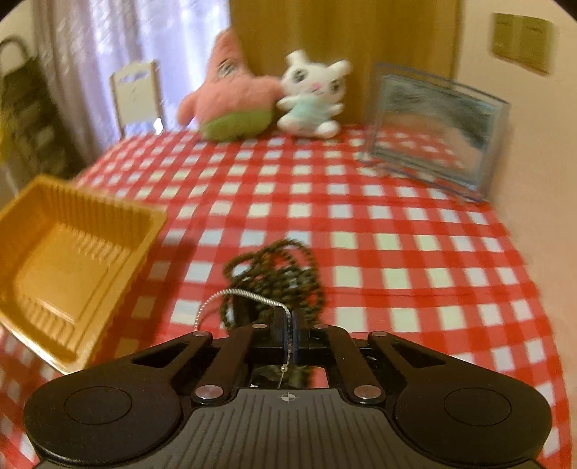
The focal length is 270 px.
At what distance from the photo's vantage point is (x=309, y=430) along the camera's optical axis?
0.147ft

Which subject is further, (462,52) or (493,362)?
(462,52)

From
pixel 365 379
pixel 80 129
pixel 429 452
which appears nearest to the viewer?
pixel 429 452

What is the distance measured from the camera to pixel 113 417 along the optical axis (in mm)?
40

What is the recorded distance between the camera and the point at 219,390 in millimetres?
56

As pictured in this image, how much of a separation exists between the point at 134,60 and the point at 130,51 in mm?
73

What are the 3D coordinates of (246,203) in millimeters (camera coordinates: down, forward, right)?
(-65, 375, -59)

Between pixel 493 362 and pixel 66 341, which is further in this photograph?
pixel 66 341

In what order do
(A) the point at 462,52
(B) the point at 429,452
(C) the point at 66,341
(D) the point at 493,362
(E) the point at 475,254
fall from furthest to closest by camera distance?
1. (A) the point at 462,52
2. (E) the point at 475,254
3. (C) the point at 66,341
4. (D) the point at 493,362
5. (B) the point at 429,452

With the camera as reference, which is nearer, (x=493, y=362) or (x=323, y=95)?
(x=493, y=362)

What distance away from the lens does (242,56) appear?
1.483 feet

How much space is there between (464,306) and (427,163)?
9.56 inches

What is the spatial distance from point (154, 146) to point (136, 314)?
0.461 metres

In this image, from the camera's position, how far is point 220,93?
0.441 m

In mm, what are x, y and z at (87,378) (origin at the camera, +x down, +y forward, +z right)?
(34, 50, -53)

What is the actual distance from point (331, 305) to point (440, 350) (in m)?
0.117

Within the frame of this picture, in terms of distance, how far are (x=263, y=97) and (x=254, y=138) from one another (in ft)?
0.306

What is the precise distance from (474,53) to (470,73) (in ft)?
0.164

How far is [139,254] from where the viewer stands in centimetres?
24.4

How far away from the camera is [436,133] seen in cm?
34.3

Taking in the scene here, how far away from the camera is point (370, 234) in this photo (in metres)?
0.321

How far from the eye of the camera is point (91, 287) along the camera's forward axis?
0.873 ft

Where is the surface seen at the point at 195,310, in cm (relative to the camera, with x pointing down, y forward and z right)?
(6.1, 25.7, -9.4)
